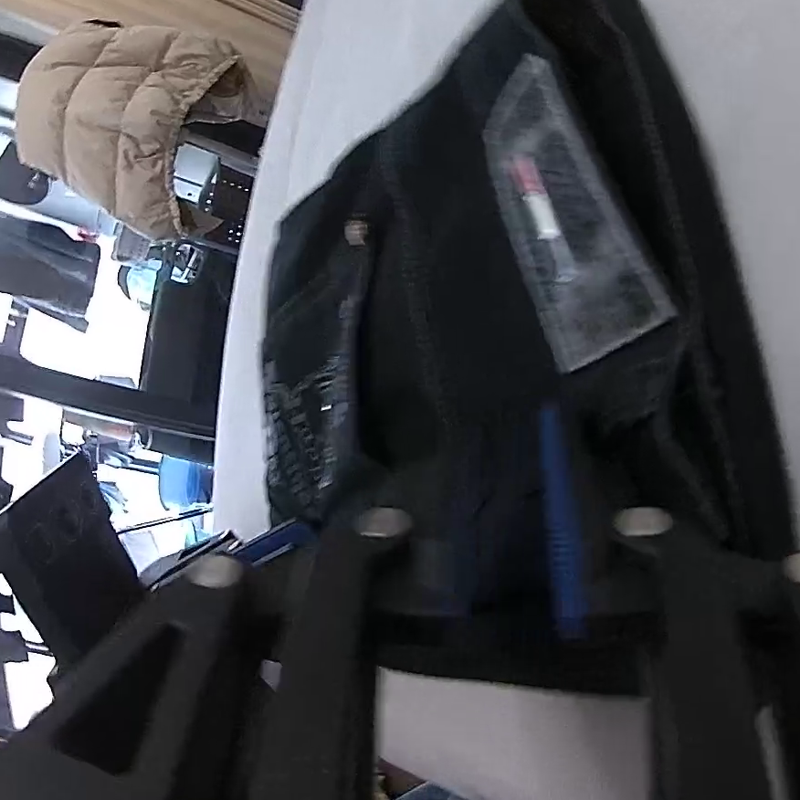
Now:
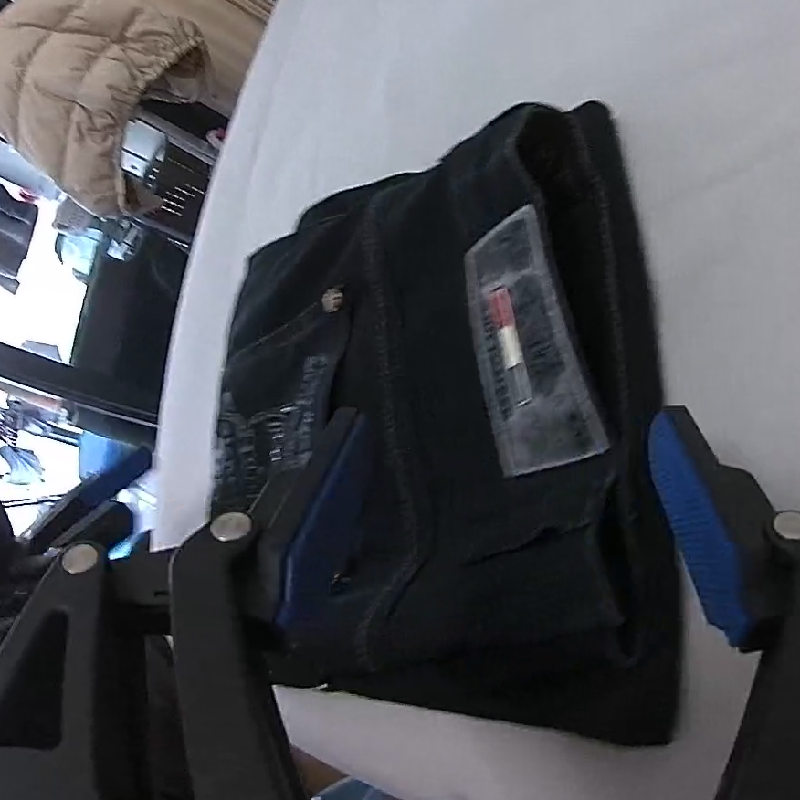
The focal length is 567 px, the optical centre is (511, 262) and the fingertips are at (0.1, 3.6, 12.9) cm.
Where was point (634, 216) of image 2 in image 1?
[670, 75]
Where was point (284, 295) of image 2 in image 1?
[313, 246]
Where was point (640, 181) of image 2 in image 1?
[670, 41]
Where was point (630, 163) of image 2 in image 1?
[658, 29]
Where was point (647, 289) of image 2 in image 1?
[696, 140]
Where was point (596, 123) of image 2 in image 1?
out of view
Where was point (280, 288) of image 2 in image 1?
[308, 239]
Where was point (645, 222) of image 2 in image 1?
[682, 77]
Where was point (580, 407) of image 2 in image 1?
[631, 266]
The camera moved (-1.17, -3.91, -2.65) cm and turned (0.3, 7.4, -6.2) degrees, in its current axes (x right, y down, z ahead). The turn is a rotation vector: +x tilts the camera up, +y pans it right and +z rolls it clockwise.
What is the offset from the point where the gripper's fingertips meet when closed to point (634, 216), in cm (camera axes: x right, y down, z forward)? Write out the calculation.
In image 1: (670, 75)
Lens distortion: too large to triangulate
Estimated depth: about 20.9 cm
Right of the camera = (x - centre x) * depth / focal length = (634 - 511) * 20.9 / 567 = 4.5 cm
Down from the camera = (y - centre y) * depth / focal length = (216 - 262) * 20.9 / 567 = -1.7 cm
From the fingertips = (right, down, depth) - fingertips = (4.5, -1.7, 20.9) - (0.1, 3.6, 12.9) = (4.4, -5.3, 8.0) cm
Between the fingers? no
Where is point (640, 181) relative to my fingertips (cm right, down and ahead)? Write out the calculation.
In image 1: (670, 41)
Lens distortion: too large to triangulate
Estimated depth: about 21.7 cm
Right of the camera: about 5.1 cm
Down from the camera: about -3.2 cm
From the fingertips = (right, down, depth) - fingertips = (5.1, -3.2, 21.7) - (0.1, 3.6, 12.9) = (5.0, -6.8, 8.8) cm
Between the fingers? no
